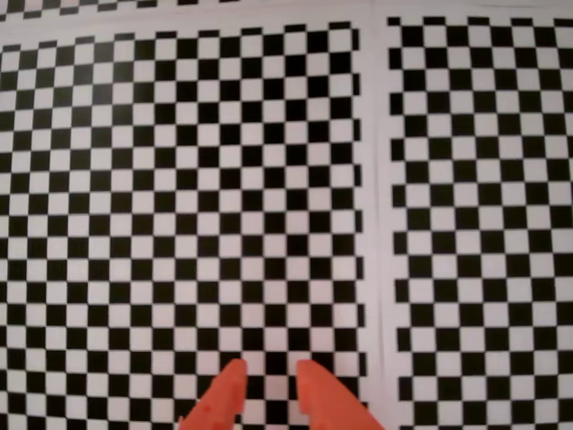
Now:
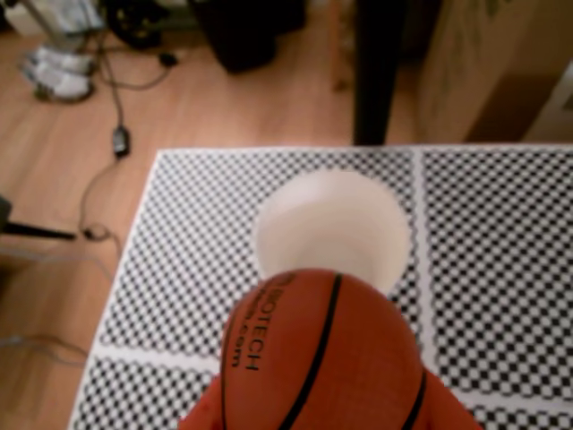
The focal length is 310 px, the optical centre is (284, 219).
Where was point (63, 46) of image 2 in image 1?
out of view
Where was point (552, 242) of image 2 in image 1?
out of view
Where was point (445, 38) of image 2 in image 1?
out of view
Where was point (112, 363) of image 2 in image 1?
out of view
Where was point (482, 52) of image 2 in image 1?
out of view
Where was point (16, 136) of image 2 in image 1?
out of view
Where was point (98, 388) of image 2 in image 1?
out of view
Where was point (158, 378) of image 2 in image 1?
out of view
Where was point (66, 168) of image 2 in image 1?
out of view
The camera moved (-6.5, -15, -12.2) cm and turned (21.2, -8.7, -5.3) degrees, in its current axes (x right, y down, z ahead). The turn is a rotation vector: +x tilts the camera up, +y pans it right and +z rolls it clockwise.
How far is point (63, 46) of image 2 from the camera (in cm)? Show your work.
Match in image 1: out of view, so can't triangulate
Depth by eye ≈ 131.8 cm
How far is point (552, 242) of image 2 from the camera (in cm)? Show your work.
Match in image 1: out of view, so can't triangulate
Depth by eye ≈ 24.4 cm
